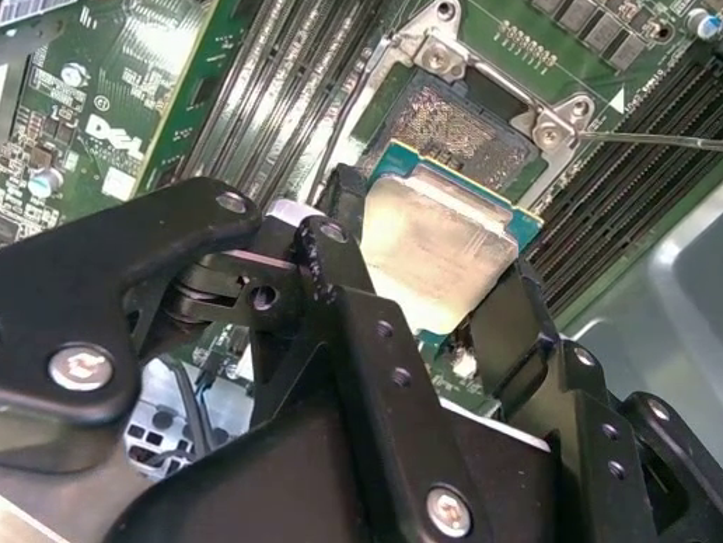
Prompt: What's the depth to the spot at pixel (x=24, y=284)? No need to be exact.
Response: 0.07m

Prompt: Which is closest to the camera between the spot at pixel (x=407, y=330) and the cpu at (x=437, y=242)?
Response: The spot at pixel (x=407, y=330)

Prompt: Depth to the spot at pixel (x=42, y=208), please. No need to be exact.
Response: 0.22m

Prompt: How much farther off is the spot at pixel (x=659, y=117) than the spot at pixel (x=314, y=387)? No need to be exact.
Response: 0.09m

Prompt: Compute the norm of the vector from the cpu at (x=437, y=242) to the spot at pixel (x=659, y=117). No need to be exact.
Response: 0.10m

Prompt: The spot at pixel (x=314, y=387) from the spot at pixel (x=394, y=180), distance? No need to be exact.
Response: 0.06m

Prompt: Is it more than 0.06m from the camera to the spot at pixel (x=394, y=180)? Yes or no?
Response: Yes

